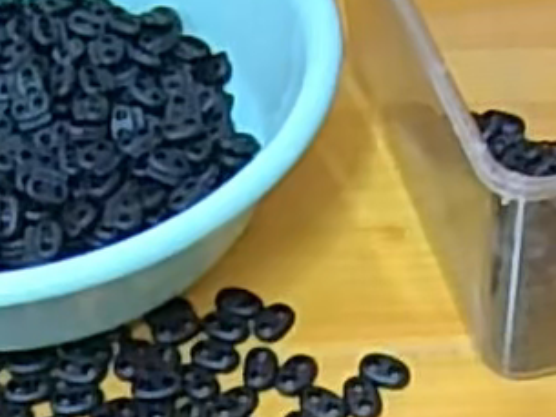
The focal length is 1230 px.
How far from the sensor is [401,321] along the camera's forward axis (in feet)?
1.812

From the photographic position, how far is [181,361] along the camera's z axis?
537 millimetres

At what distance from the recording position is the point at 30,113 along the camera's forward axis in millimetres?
594

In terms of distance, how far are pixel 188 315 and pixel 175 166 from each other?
0.246ft

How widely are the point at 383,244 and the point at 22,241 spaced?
6.56 inches

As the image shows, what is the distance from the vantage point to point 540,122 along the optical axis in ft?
2.094

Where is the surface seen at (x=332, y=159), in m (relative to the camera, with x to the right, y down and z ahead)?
(0.027, -0.024, 0.612)

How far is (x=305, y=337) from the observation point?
546 mm

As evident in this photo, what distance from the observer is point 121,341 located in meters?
0.546

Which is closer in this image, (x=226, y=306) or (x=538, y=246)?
(x=538, y=246)

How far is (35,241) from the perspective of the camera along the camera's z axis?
56.4cm

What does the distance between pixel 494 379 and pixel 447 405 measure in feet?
0.080

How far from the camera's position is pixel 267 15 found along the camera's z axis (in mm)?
574

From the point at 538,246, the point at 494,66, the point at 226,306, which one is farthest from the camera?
the point at 494,66

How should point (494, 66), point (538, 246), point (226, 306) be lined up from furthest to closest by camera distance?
1. point (494, 66)
2. point (226, 306)
3. point (538, 246)

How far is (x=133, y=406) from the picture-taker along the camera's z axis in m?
0.523

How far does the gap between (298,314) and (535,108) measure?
0.185 m

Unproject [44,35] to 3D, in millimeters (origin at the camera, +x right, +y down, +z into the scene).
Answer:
(-119, -88, 627)

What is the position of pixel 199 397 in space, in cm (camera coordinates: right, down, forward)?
(-3.3, 7.9, 52.4)

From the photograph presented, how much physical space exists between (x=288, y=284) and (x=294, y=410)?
6.6 cm

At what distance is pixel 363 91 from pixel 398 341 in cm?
16.1
